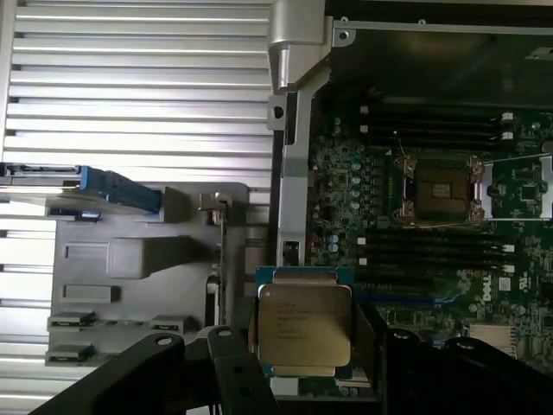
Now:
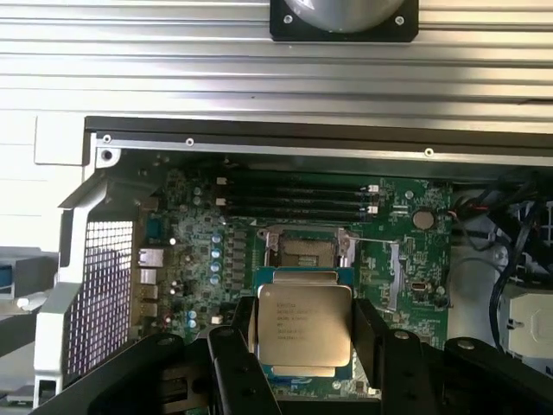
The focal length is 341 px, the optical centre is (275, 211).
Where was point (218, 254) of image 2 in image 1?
[358, 180]
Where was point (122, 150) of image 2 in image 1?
[357, 30]
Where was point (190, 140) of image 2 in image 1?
[422, 21]
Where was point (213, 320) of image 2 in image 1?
[360, 240]
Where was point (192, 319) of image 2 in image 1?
[334, 243]
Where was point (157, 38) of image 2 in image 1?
out of view
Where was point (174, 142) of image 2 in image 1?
[407, 23]
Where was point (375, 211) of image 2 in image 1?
[510, 137]
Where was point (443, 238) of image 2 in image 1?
out of view
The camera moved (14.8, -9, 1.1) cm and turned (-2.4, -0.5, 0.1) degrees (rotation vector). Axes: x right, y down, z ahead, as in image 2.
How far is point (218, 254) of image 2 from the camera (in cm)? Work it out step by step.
Match in image 1: (358, 180)
Lens distortion: small
Corrected for the turn = (358, 180) rotated by (2.4, 0.5, -0.1) degrees = (361, 165)
Shift in x = 361 - 218 = 143 px
Pixels from centre = 361 - 275 = 86 px
Depth = (focal length * move right - pixels from centre * move ahead) / shift = (341 * 14.8 - 86 * 1.1) / 143 = (5046.8 - 94.6) / 143 = 4952.2 / 143 = 34.6 cm
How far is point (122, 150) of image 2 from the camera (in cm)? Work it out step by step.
Match in image 1: (357, 30)
Lens distortion: small
Corrected for the turn = (357, 30) rotated by (2.4, 0.5, -0.1) degrees = (362, 11)
Shift in x = 362 - 122 = 240 px
Pixels from centre = 362 - 275 = 87 px
Depth = (focal length * move right - pixels from centre * move ahead) / shift = (341 * 14.8 - 87 * 1.1) / 240 = (5046.8 - 95.7) / 240 = 4951.1 / 240 = 20.6 cm
